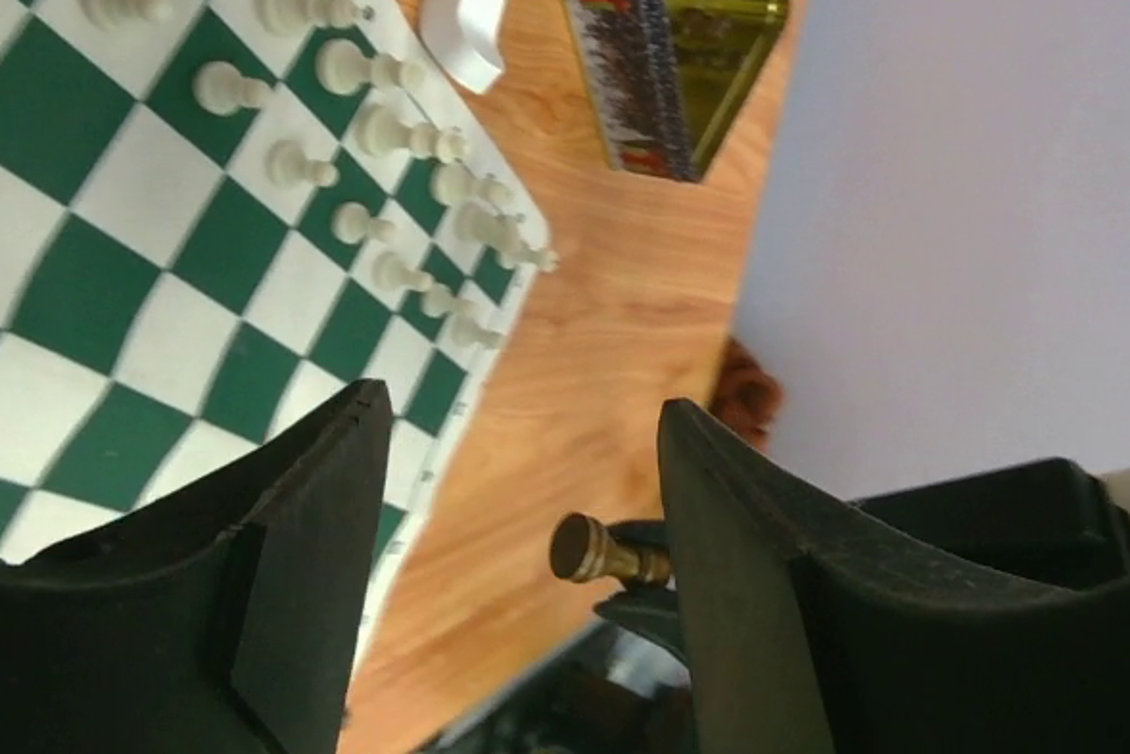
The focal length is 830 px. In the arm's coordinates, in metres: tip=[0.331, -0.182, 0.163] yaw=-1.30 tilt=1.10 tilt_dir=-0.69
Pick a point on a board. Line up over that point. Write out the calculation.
Board: pixel (31, 307)
Going straight down, the gripper lands at: (54, 265)
Offset right in the image ≈ -0.008 m
Offset up in the image ≈ -0.010 m
Image right, in the arm's axes = (cos(yaw), sin(yaw)) = (cos(-1.30), sin(-1.30)) = (0.267, -0.964)
Image up, in the arm's axes = (-sin(yaw), cos(yaw)) = (0.964, 0.267)
Move = offset right · image right + offset up · image up = -0.008 · (0.267, -0.964) + (-0.010) · (0.964, 0.267) = (-0.012, 0.005) m
Target = tip + move = (0.331, -0.182) + (-0.012, 0.005) = (0.319, -0.177) m
Length of the move = √((-0.012)² + 0.005²) = 0.013 m
Lined up already (within 0.02 m)? 0.013 < 0.02, so yes
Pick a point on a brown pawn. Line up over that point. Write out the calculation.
Brown pawn: pixel (589, 557)
Going straight down, the gripper lands at: (54, 265)
Offset right in the image ≈ 0.043 m
Offset up in the image ≈ -0.061 m
Image right, in the arm's axes = (cos(yaw), sin(yaw)) = (cos(-1.30), sin(-1.30)) = (0.267, -0.964)
Image up, in the arm's axes = (-sin(yaw), cos(yaw)) = (0.964, 0.267)
Move = offset right · image right + offset up · image up = 0.043 · (0.267, -0.964) + (-0.061) · (0.964, 0.267) = (-0.047, -0.058) m
Target = tip + move = (0.331, -0.182) + (-0.047, -0.058) = (0.284, -0.240) m
Length of the move = √((-0.047)² + (-0.058)²) = 0.075 m
Lined up already (within 0.02 m)? 0.075 ≥ 0.02, so no
